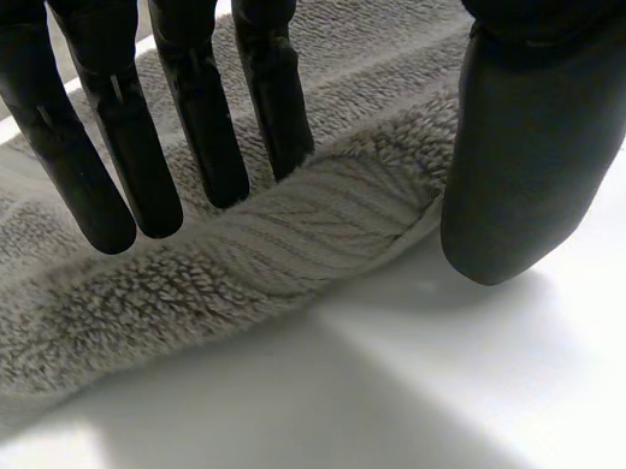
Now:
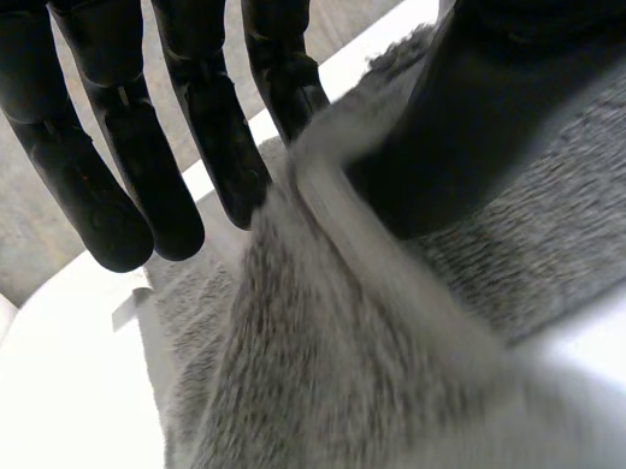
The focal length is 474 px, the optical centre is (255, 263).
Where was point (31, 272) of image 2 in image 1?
out of view
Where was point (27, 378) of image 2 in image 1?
out of view
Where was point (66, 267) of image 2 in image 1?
out of view
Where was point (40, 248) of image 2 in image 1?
out of view
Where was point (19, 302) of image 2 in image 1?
out of view
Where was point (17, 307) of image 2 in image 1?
out of view
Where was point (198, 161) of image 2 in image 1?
[3, 120]
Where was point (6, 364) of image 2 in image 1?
out of view
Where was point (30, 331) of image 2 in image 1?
out of view
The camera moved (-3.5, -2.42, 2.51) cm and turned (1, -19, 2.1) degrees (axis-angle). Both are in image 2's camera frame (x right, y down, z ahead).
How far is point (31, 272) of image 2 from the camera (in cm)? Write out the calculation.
In image 1: out of view, so can't triangulate
Depth by eye ~ 63.5 cm
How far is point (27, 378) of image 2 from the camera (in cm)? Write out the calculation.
In image 1: out of view, so can't triangulate
Depth by eye ~ 40.6 cm
